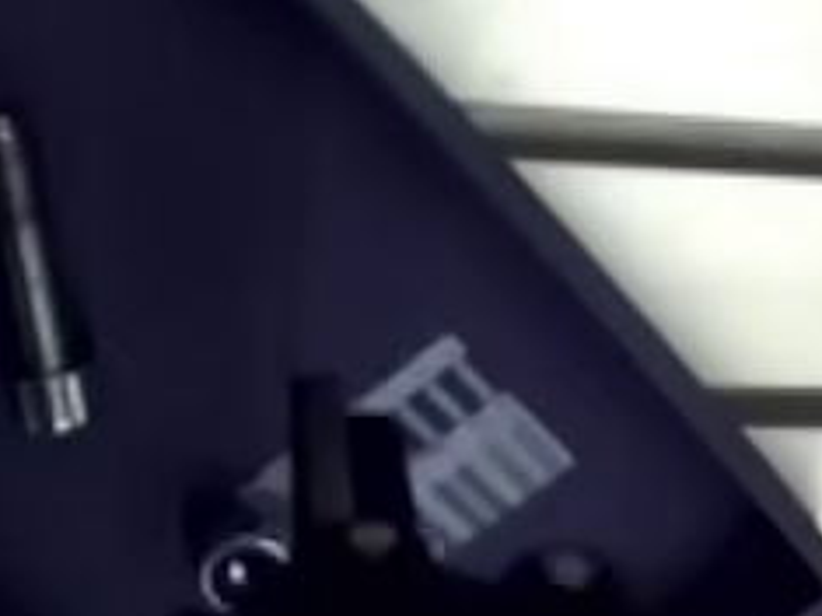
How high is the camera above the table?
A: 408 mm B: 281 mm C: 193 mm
C: 193 mm
